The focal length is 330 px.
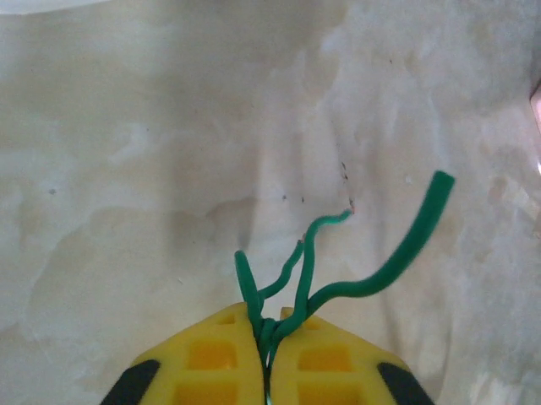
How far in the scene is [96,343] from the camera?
3.20 inches

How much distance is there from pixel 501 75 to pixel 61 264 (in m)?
0.267

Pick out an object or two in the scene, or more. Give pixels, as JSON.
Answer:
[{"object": "knotted green cable", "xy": [381, 279]}]

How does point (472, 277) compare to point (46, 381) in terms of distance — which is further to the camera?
point (472, 277)

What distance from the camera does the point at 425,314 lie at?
15.6 cm

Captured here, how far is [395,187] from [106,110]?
119mm

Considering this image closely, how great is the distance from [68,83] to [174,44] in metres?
0.032

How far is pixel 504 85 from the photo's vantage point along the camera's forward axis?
21.8 centimetres

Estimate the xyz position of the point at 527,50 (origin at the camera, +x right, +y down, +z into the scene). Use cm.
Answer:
(19.4, -11.5, 24.3)

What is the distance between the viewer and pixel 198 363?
0.231ft

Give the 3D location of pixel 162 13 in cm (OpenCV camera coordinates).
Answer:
(-2.9, -5.5, 9.5)

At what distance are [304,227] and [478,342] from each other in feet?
0.459

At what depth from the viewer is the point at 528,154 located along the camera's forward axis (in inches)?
9.19

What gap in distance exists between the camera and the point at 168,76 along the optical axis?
0.095 meters

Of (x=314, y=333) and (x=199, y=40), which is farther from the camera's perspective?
(x=199, y=40)

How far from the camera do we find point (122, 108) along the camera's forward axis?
0.287ft

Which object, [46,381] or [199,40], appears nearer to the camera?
[46,381]

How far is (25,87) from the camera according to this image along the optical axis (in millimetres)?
76
